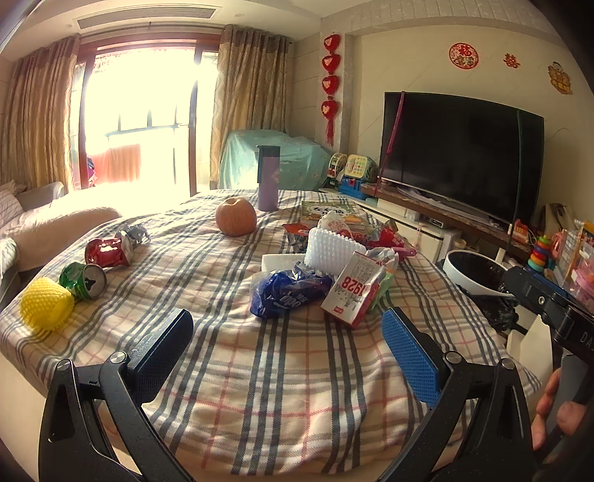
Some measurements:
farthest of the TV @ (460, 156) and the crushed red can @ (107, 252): TV
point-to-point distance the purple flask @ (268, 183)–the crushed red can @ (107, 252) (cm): 47
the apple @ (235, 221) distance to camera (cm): 48
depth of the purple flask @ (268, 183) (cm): 65
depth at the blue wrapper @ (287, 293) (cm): 26
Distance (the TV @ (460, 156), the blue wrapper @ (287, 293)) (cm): 150
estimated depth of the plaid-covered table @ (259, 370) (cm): 21
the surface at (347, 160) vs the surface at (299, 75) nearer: surface at (347, 160)
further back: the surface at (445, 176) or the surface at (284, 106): surface at (284, 106)
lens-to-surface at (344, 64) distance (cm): 166
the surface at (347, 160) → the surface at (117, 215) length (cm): 179
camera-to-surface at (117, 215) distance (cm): 115
